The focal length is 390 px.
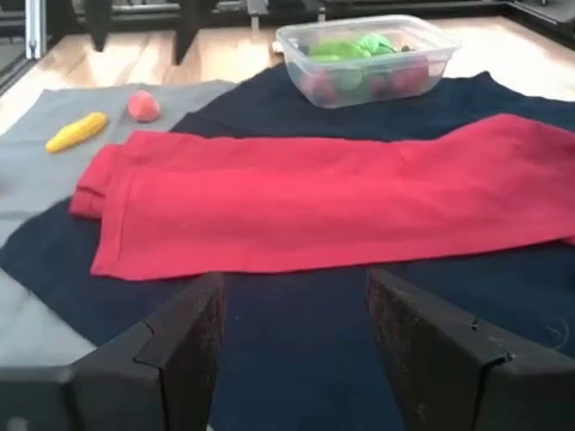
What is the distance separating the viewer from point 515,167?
0.29 metres

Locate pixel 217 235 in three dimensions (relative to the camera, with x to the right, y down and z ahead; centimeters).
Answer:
(-4.5, 1.3, 24.5)

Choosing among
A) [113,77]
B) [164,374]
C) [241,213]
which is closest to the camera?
[164,374]

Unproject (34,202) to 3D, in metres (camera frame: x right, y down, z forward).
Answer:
(-0.189, -0.009, 0.276)

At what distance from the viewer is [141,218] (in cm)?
25.1

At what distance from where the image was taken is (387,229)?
0.25 metres

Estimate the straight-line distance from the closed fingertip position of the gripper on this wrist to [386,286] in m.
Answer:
0.03

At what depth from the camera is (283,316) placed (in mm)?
203

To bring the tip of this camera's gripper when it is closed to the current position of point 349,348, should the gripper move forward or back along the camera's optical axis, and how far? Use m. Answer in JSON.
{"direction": "forward", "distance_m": 0.080}

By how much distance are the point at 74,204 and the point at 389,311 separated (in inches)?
9.26

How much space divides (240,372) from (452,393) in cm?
12.3

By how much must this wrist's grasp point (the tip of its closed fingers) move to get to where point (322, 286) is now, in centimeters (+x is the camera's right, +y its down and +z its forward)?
(1.7, 2.0, 11.1)

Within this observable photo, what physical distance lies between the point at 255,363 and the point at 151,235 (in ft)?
0.37

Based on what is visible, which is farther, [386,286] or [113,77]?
[113,77]

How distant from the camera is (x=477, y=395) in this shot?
65 millimetres

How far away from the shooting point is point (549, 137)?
0.32 metres

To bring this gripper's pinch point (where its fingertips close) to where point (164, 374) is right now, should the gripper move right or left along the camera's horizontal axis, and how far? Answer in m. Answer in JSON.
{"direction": "left", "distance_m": 0.022}

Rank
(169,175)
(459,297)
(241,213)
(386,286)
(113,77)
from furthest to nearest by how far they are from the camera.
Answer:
(113,77), (169,175), (241,213), (459,297), (386,286)

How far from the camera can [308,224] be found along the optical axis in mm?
250

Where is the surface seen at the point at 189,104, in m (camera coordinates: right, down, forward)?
(-0.103, -0.116, 0.402)

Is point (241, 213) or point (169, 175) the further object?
point (169, 175)

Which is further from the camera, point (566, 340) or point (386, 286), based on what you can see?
point (566, 340)

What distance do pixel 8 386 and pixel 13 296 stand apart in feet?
0.73

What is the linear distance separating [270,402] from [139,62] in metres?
0.48

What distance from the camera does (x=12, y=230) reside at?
253 millimetres

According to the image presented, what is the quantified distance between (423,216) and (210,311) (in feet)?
0.65

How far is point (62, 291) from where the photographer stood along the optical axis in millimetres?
212
